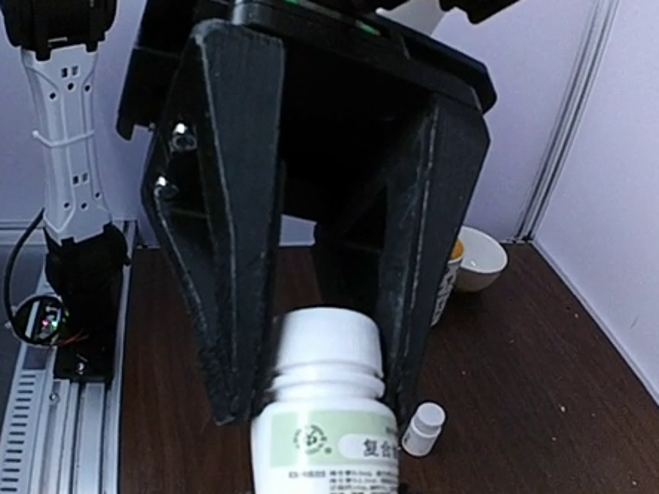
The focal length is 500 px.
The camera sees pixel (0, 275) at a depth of 60 cm.
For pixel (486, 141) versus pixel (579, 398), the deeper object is pixel (579, 398).
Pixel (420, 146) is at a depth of 12 cm.
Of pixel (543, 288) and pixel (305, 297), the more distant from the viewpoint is pixel (543, 288).
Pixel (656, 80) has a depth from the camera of 63 cm.
